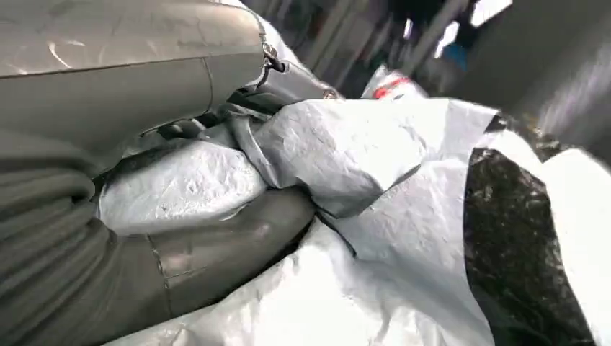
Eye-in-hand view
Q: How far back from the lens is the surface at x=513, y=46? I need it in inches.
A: 8.2 inches
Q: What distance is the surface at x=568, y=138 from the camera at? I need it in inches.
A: 8.4 inches
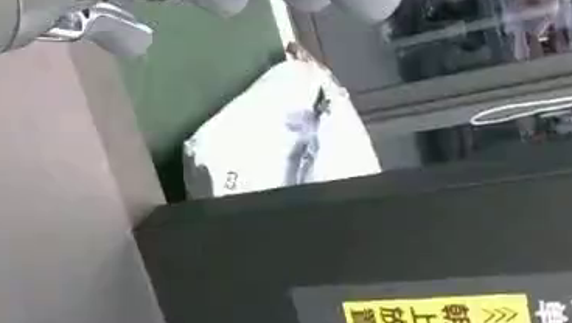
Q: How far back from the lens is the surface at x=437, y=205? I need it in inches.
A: 12.6 inches
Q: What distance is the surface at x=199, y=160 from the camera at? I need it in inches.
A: 18.5 inches
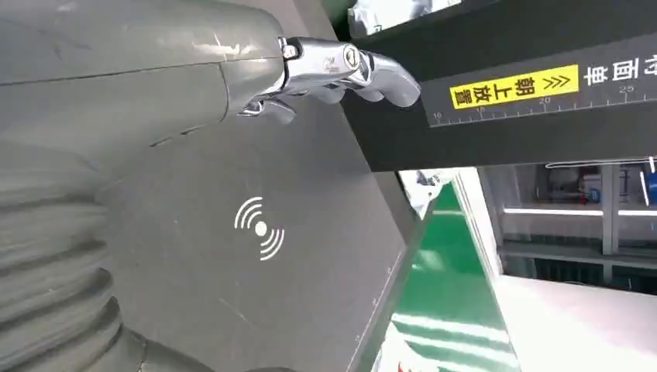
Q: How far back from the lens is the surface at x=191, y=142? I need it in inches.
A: 8.8 inches
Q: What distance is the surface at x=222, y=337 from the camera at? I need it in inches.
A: 9.3 inches
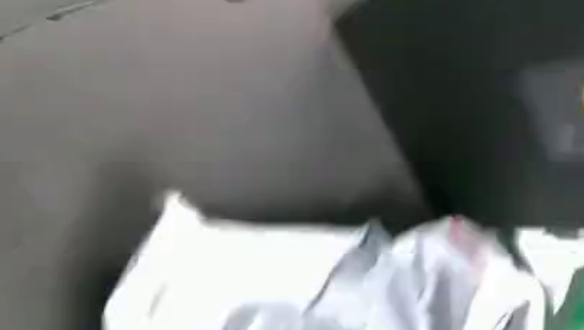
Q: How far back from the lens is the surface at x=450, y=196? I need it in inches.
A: 13.7 inches
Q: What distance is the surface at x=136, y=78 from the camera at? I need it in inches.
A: 9.7 inches
